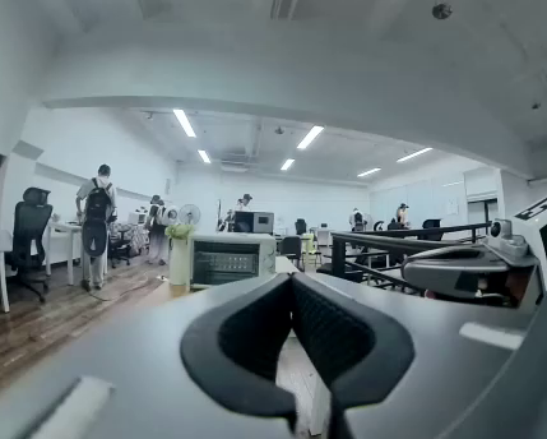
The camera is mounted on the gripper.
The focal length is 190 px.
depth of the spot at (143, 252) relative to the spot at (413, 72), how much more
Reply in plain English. Relative to the spot at (413, 72), the spot at (143, 252) is further back by 2.61 m.
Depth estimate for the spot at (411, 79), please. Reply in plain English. Along the camera's viewing axis, the spot at (411, 79) is 1.78 m out.
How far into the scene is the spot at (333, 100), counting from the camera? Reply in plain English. The image puts the spot at (333, 100) at a depth of 1.68 m.
